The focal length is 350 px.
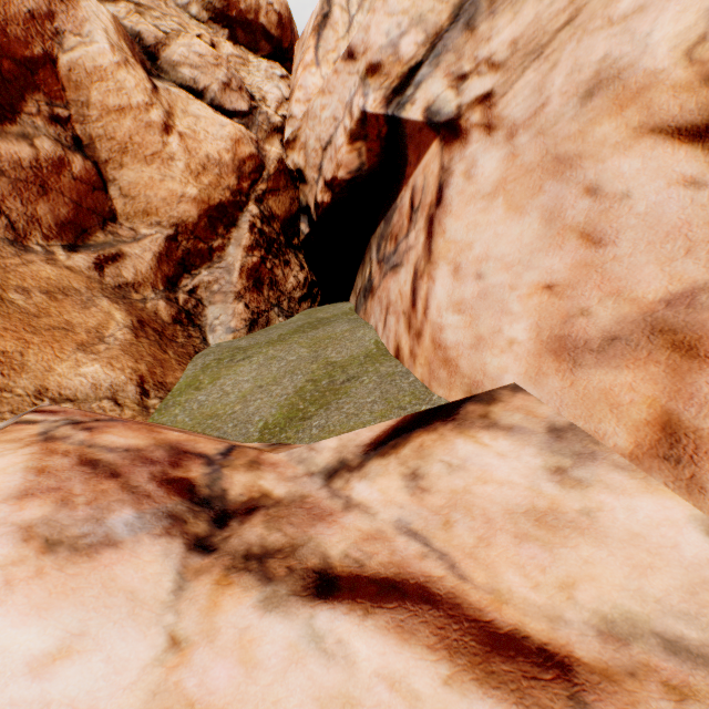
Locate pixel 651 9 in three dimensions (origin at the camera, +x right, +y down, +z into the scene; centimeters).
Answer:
(275, -319, 328)

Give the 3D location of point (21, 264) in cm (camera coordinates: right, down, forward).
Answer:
(-591, -160, 629)

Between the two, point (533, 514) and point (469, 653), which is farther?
point (533, 514)

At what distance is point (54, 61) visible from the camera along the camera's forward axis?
652 centimetres

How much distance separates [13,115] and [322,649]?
950 cm

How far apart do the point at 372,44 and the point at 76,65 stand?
224 inches

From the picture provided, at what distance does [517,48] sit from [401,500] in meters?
5.79

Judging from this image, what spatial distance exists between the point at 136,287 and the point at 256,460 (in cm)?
642

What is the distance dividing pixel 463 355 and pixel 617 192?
2.36 meters

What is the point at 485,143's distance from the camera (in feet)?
15.9

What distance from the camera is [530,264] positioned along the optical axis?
3996 mm

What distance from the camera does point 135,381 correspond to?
689 centimetres

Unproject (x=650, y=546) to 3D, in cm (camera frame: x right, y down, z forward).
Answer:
(200, 130, 239)

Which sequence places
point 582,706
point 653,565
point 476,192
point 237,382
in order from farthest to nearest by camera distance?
point 237,382 > point 476,192 > point 653,565 > point 582,706

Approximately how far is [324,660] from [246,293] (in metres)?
9.34

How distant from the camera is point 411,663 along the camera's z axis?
201 centimetres

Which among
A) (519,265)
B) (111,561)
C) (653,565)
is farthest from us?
(519,265)

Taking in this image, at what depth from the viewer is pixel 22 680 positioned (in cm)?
191

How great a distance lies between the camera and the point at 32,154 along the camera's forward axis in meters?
6.57

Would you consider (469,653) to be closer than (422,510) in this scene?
Yes

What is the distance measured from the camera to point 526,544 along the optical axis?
8.52 ft

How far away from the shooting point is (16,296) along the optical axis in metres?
5.91

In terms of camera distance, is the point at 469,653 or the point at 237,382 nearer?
the point at 469,653
